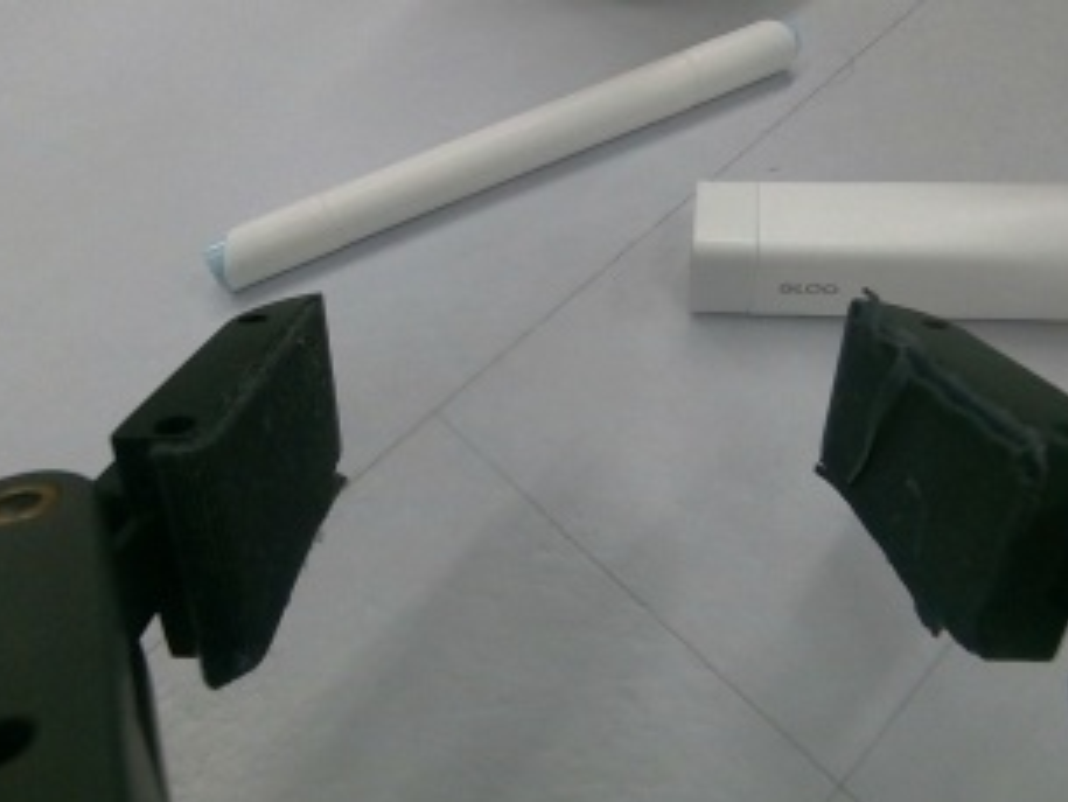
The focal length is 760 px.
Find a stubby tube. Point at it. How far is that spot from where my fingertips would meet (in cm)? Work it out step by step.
Where the fingertips would meet: pixel (566, 387), depth: about 10.8 cm
Stubby tube: pixel (975, 246), depth: about 13.0 cm
Forward = object depth - fingertip depth = 13.0 - 10.8 = 2.2 cm
Right of the fingertips: about 7.2 cm
Down from the fingertips: about -2.5 cm
Straight-line distance = sqrt(forward^2 + right^2 + down^2) = sqrt(2.2^2 + 7.2^2 + (-2.5)^2) = 7.9 cm
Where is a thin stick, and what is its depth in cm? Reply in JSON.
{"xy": [502, 148], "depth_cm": 17.2}
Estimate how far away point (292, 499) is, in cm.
9.3
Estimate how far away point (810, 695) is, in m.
0.116
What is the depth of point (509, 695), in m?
0.121
